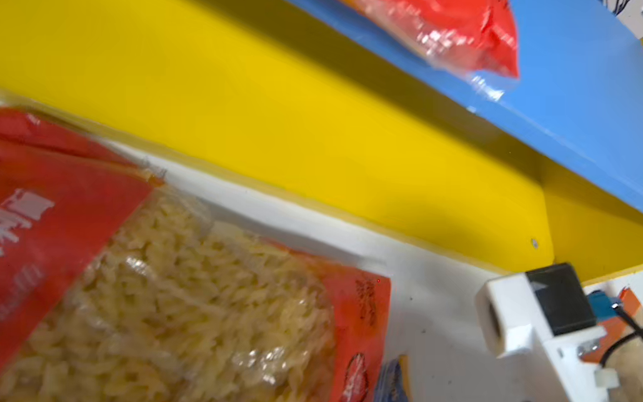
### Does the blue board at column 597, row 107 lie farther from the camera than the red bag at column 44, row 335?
yes

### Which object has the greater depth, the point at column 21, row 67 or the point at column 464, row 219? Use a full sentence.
Ranking the point at column 21, row 67 and the point at column 464, row 219 by depth, the farther comes out as the point at column 464, row 219.

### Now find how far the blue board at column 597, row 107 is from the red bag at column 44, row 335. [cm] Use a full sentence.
The blue board at column 597, row 107 lies at a distance from the red bag at column 44, row 335 of about 28.6 centimeters.

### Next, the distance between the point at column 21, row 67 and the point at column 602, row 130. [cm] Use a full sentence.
The point at column 21, row 67 and the point at column 602, row 130 are 31.1 centimeters apart.

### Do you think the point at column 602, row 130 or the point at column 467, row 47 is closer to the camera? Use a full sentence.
Comparing how far the point at column 602, row 130 and the point at column 467, row 47 are from the camera, the nearer is the point at column 467, row 47.

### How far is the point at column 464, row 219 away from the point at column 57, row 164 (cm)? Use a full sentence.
distance from the point at column 464, row 219 to the point at column 57, row 164 is roughly 27.5 centimeters

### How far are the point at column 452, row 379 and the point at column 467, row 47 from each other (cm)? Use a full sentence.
A string stretched from the point at column 452, row 379 to the point at column 467, row 47 would measure 23.5 centimeters.

